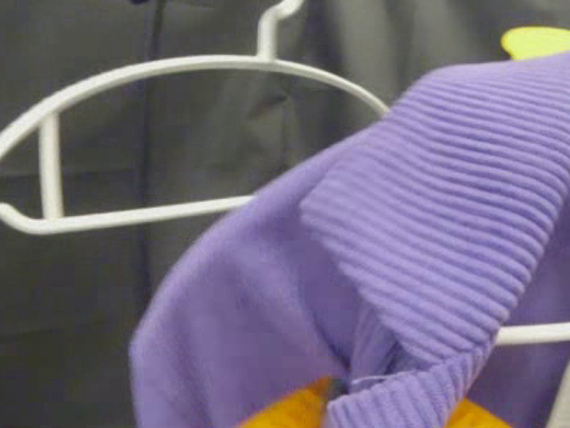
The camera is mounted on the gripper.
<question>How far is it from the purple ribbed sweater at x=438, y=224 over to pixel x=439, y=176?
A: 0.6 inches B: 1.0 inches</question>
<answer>A</answer>
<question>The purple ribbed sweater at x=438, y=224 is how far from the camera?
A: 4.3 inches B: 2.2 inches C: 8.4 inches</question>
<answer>A</answer>
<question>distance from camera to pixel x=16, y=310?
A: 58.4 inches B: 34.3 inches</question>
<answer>B</answer>
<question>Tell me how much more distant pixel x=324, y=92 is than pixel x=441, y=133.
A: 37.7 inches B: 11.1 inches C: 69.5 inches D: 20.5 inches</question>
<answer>A</answer>
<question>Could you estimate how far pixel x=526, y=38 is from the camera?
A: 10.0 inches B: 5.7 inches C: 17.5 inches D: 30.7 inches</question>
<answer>D</answer>
